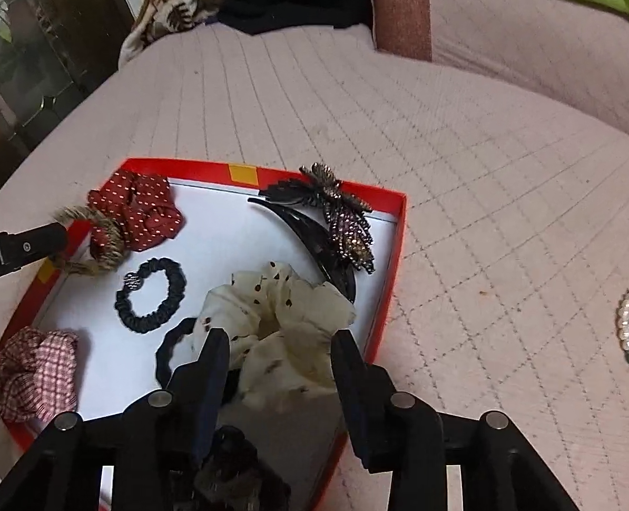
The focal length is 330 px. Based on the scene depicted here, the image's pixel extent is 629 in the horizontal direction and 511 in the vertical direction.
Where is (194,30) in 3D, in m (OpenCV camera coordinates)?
(-0.245, -0.490, 0.542)

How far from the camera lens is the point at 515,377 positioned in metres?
0.162

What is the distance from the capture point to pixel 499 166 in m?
0.257

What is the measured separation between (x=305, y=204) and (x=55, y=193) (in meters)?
0.353

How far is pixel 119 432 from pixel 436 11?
1.776ft

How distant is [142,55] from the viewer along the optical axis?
54.7 centimetres

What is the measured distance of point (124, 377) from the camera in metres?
0.174

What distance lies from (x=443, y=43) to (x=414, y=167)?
11.24 inches

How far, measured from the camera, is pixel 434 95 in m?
0.331

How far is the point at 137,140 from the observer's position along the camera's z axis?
13.63 inches

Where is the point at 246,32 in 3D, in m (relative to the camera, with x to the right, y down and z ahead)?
(-0.111, -0.402, 0.473)

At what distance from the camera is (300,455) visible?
0.488 feet

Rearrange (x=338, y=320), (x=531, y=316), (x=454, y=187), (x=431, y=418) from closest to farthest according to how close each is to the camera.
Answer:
(x=431, y=418) < (x=338, y=320) < (x=531, y=316) < (x=454, y=187)

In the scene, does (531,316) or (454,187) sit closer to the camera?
(531,316)

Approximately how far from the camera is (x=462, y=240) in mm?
219

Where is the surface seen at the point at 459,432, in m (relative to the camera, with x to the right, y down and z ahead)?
(0.038, 0.044, 0.067)

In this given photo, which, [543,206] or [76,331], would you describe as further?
[543,206]

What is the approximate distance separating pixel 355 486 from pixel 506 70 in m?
0.522

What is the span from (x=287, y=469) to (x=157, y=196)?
0.700 ft

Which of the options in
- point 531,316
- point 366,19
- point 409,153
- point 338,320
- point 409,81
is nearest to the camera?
point 338,320

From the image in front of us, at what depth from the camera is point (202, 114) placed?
353 mm

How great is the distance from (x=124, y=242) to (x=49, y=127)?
0.876m
